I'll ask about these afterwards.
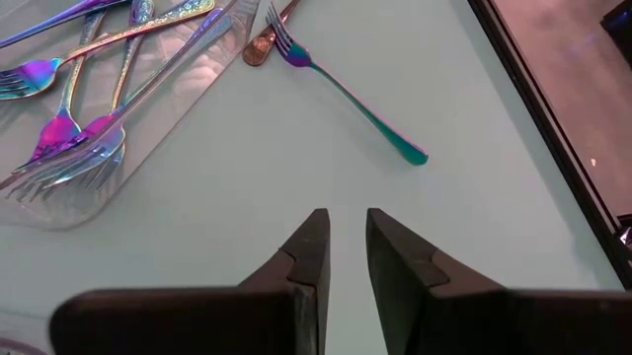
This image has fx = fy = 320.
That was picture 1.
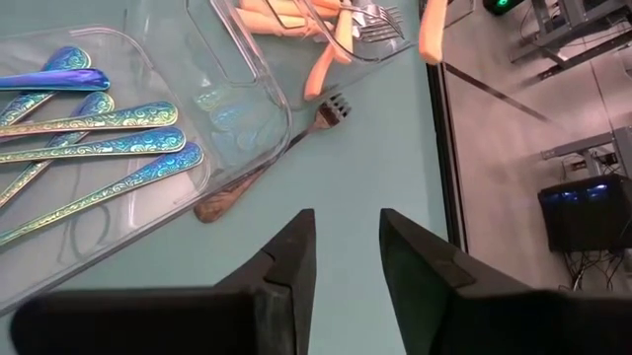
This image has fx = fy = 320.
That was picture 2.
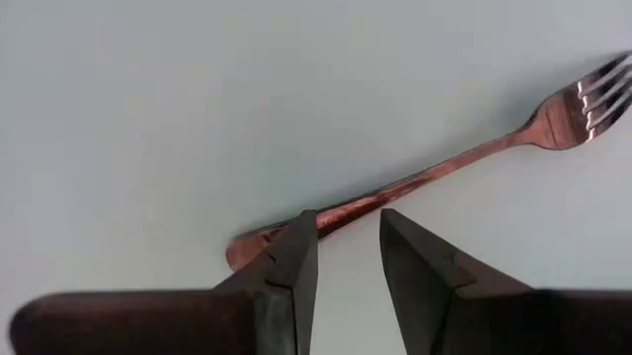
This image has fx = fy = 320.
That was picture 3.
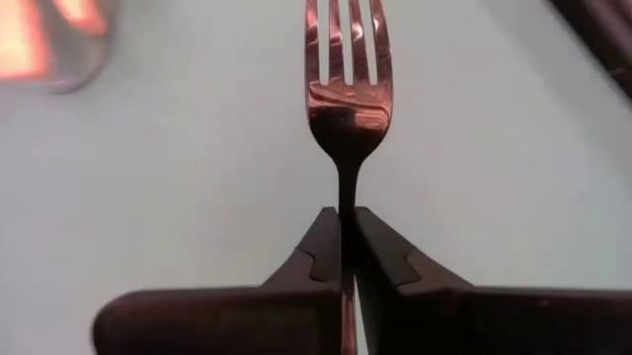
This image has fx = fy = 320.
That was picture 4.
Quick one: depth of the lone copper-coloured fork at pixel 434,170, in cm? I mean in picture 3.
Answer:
About 13.7 cm.
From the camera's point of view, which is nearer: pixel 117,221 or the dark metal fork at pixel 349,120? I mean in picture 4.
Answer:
The dark metal fork at pixel 349,120.
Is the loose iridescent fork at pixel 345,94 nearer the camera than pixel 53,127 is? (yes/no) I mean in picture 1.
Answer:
No.
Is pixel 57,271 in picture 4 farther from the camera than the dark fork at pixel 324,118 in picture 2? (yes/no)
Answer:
No.
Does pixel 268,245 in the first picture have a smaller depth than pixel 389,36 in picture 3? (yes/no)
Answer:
No.
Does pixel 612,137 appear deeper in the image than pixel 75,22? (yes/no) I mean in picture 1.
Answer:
Yes.
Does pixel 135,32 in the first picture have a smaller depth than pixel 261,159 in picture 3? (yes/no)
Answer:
No.
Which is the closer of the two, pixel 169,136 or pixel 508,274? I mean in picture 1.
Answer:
Pixel 169,136.
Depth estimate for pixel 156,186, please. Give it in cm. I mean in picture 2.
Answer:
About 22.8 cm.
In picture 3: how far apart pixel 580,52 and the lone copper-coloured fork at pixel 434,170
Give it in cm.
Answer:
About 8.6 cm.
